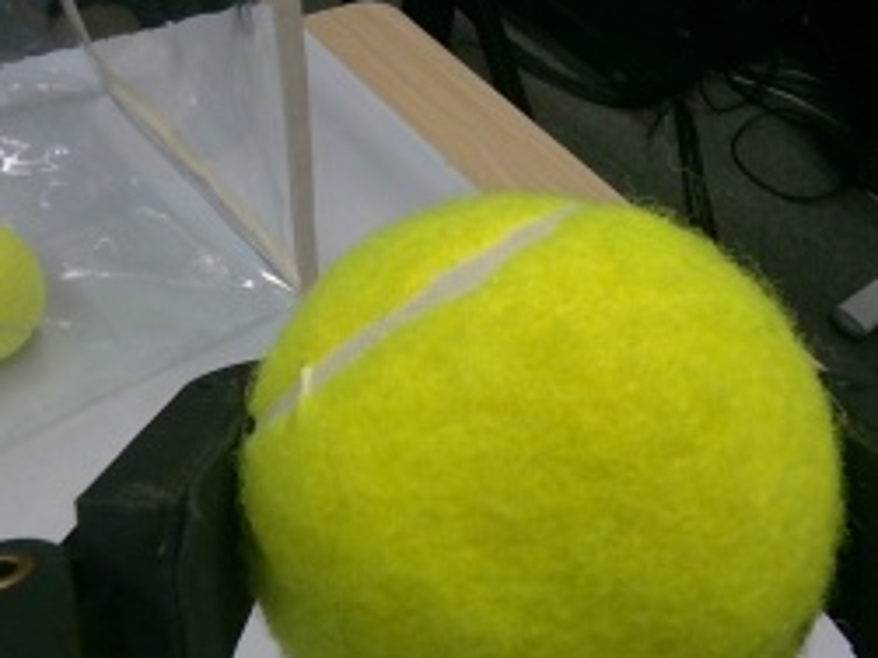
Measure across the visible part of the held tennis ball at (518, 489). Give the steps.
Physical size ≈ 6.0 cm
Edges: (243, 489), (841, 489)
Apparent size = 841 - 243 = 598 px
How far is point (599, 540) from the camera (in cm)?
6.6
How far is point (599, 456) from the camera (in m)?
0.07
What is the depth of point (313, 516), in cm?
7.2
